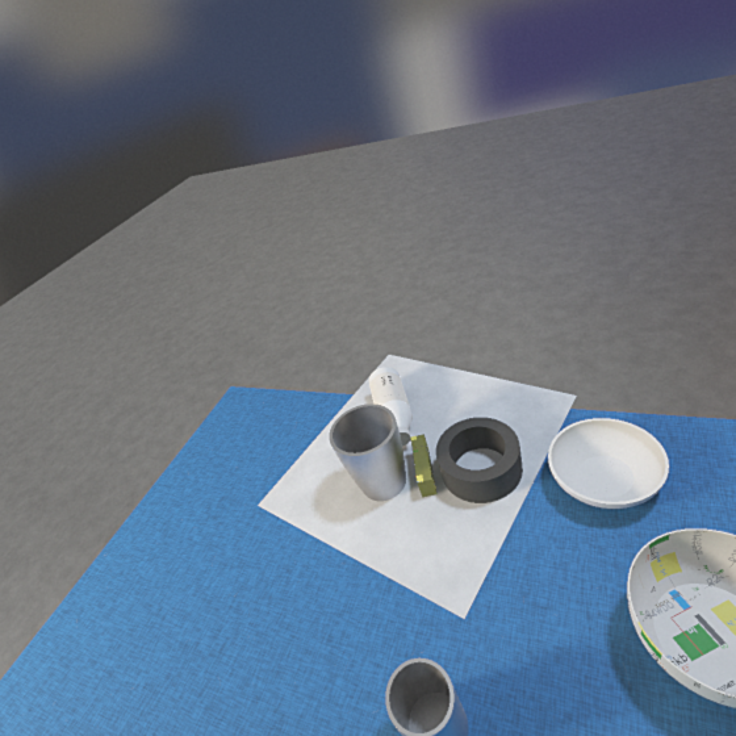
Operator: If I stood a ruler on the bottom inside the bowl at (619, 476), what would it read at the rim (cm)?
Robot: Approximately 3.6 centimeters
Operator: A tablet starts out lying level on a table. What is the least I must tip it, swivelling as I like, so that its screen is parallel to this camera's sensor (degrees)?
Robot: Approximately 53 degrees
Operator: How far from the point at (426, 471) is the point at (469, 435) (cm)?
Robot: Approximately 8.6 centimeters
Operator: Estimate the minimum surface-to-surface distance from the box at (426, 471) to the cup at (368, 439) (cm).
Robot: Approximately 1.3 centimeters
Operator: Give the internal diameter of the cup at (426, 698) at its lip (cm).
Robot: Approximately 5.4 centimeters
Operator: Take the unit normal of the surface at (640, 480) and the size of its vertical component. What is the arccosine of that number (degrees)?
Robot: Approximately 31 degrees
